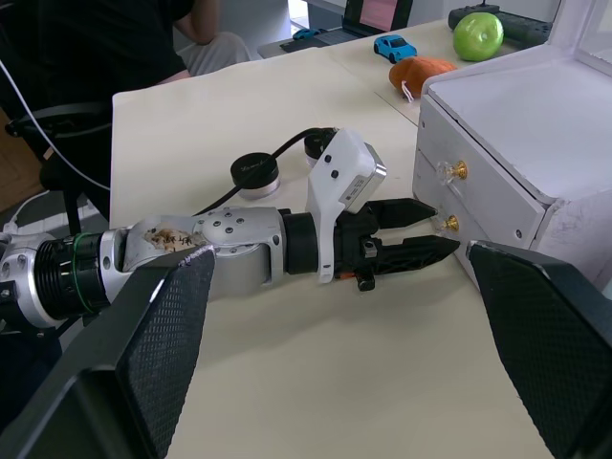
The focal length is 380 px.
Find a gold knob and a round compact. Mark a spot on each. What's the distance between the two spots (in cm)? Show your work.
Gold knob: at (451, 224), depth: about 29.9 cm
Round compact: at (264, 184), depth: about 40.4 cm
Difference across the image: about 16.7 cm
Depth difference = 40.4 - 29.9 = 10.5 cm
Total distance = sqrt(difference across the image^2 + depth difference^2) = sqrt(16.7^2 + 10.5^2) = 19.7 cm
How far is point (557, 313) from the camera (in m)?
0.068
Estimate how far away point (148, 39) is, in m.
0.860
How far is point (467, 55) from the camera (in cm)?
60.1
